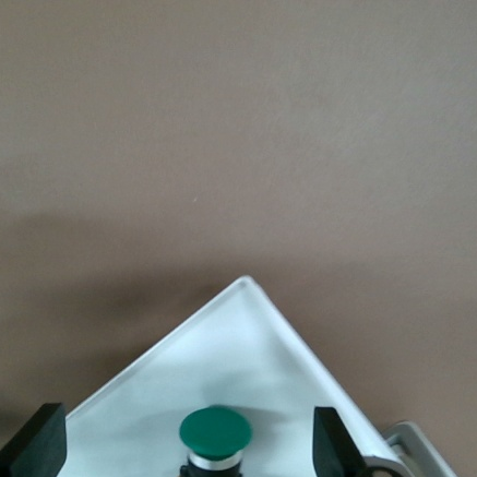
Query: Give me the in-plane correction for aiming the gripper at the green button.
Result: right 8 mm, then down 36 mm
